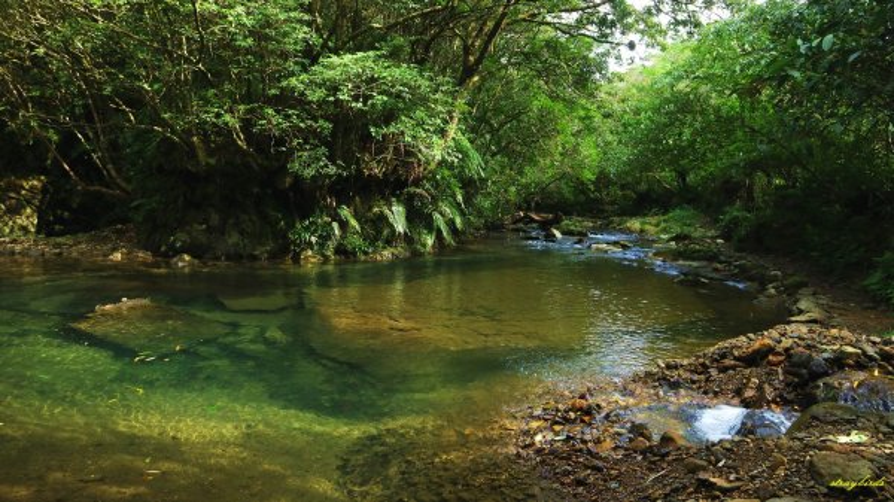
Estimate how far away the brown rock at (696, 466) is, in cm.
409.4
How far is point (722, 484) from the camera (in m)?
3.715
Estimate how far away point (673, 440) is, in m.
4.723
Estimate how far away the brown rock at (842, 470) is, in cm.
345.7
